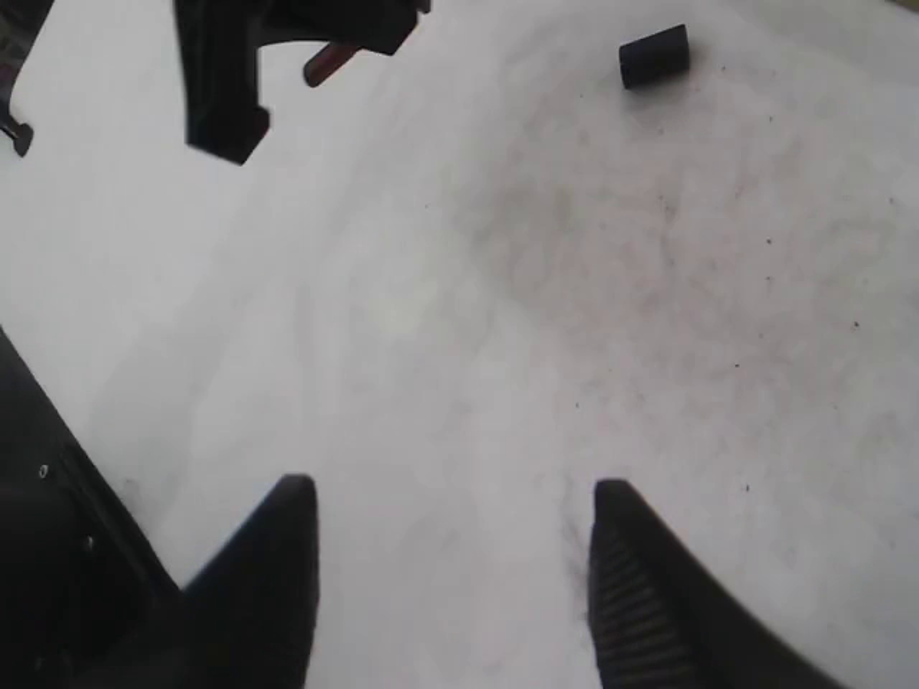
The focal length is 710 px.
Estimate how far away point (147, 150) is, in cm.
49.3
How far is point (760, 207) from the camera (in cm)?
30.0
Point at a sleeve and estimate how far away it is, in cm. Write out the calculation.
Location: (655, 55)
Edge pixels: (648, 36), (663, 83)
Size in the image = √((663 - 648)² + (83 - 36)²) = 49 px
True size ≈ 2.2 cm
Distance = focal length · true size / size in the image = 710 · 2.2 / 49 = 31.9 cm
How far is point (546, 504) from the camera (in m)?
0.32
